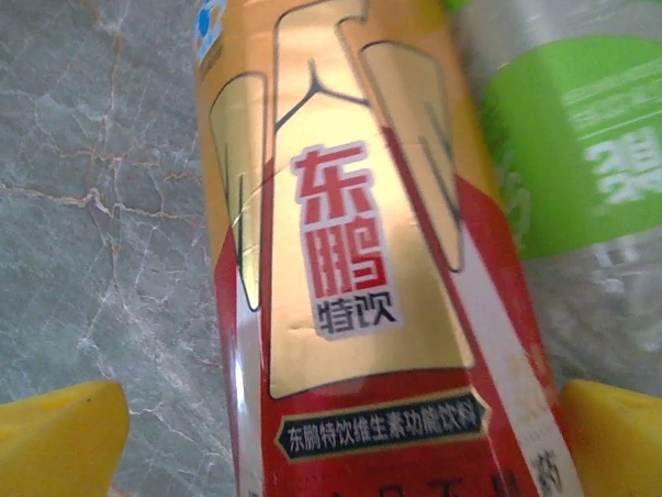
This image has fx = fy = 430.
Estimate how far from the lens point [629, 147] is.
roughly 7.7 cm
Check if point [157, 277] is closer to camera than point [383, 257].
nope
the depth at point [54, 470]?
roughly 7.4 cm
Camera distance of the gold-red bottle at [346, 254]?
roughly 7.5 cm
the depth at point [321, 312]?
roughly 7.5 cm
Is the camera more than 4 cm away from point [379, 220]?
yep
